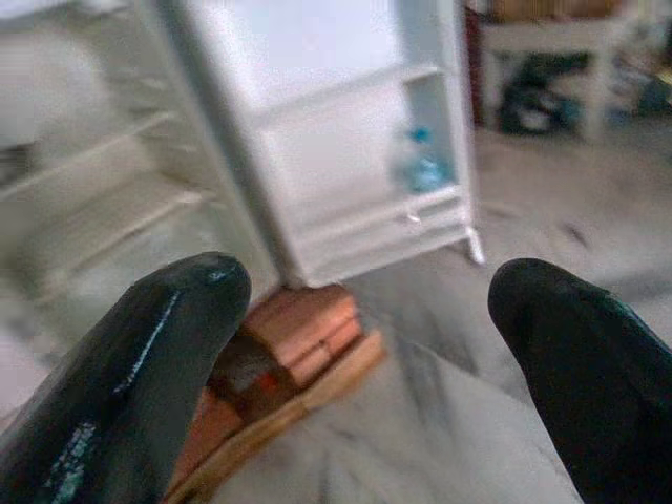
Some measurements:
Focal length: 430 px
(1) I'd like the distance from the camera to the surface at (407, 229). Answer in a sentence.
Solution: The estimated depth of the surface at (407, 229) from the camera is 821 millimeters.
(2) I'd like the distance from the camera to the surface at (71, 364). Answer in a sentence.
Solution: The estimated depth of the surface at (71, 364) from the camera is 60 millimeters.
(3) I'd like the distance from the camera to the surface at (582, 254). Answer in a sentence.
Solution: The estimated depth of the surface at (582, 254) from the camera is 1105 millimeters.
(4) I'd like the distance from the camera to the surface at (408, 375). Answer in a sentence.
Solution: The estimated depth of the surface at (408, 375) from the camera is 956 millimeters.
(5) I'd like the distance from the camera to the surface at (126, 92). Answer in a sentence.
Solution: The estimated depth of the surface at (126, 92) from the camera is 875 millimeters.
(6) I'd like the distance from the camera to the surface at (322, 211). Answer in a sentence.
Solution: The estimated depth of the surface at (322, 211) from the camera is 857 millimeters.
